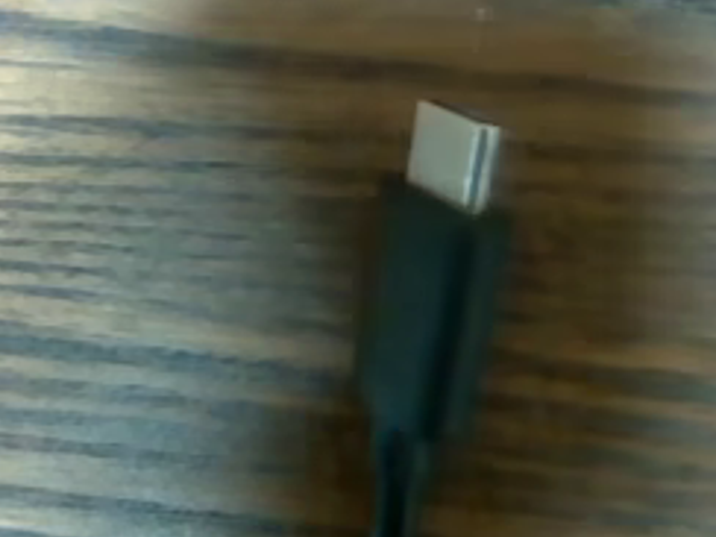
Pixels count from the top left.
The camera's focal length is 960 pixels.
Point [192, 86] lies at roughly 0.087 meters from the camera.
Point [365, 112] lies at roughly 0.086 meters from the camera.
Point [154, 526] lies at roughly 0.098 meters from the camera.
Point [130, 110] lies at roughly 0.088 meters from the camera.
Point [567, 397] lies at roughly 0.090 meters from the camera.
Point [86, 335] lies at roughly 0.094 meters from the camera.
